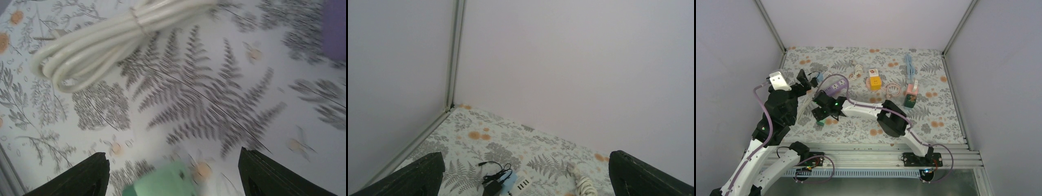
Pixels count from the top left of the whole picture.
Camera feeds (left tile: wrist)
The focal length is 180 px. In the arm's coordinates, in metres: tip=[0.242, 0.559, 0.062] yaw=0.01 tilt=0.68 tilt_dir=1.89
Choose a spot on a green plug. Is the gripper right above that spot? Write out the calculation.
Green plug: pixel (161, 185)
Spot straight below the gripper: (192, 153)
Gap right in the image: about -0.017 m
Gap up in the image: about -0.020 m
Image right, in the arm's axes = (cos(yaw), sin(yaw)) = (cos(0.01), sin(0.01)) = (1.000, 0.010)
Image up, in the arm's axes = (-sin(yaw), cos(yaw)) = (-0.010, 1.000)
Move = gap right * image right + gap up * image up = -0.017 * (1.000, 0.010) + (-0.020) * (-0.010, 1.000) = (-0.017, -0.020) m
Target = tip + move = (0.242, 0.559) + (-0.017, -0.020) = (0.225, 0.539) m
Distance to move = sqrt((-0.017)^2 + (-0.020)^2) = 0.026 m
Lined up (within 0.02 m)? 0.026 >= 0.02, so no
